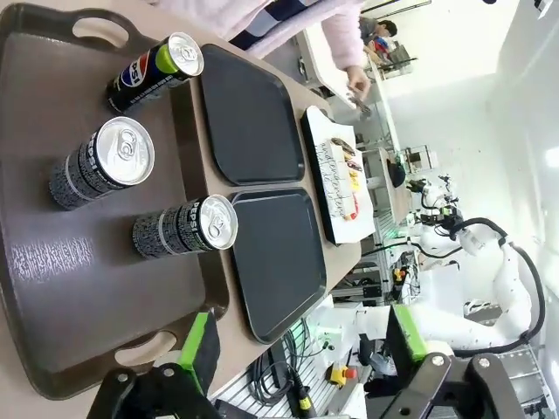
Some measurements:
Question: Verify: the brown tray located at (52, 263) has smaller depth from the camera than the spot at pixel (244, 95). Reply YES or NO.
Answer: YES.

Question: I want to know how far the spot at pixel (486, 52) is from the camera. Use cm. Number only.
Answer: 262.2

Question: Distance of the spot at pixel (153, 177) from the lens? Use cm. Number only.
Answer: 37.1

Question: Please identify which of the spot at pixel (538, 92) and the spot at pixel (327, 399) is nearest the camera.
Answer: spot at pixel (327, 399)

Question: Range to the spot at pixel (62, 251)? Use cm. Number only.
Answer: 25.3

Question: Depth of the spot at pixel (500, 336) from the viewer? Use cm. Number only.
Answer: 69.6

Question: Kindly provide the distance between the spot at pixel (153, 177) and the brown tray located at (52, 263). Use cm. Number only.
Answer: 16.8

